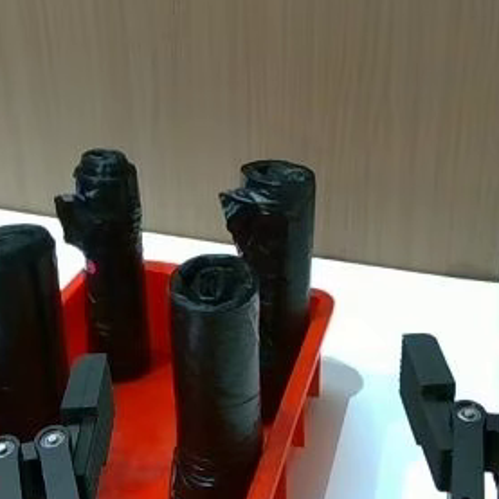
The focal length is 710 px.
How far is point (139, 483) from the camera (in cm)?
41.3
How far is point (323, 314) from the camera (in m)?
0.45
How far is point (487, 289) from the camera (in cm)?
60.4
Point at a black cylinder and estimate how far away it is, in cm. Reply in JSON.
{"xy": [213, 287], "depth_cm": 31.6}
